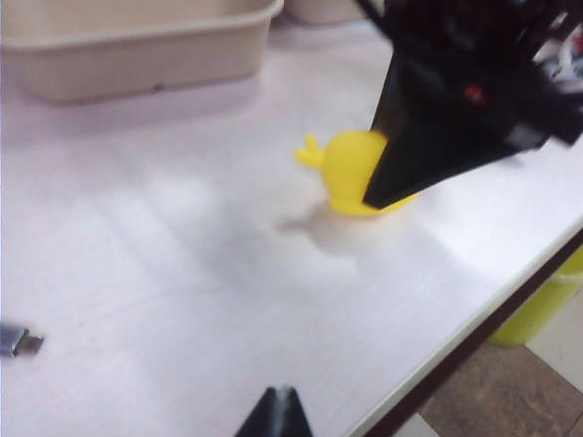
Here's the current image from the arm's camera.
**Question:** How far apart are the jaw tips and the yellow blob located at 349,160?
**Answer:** 13.8cm

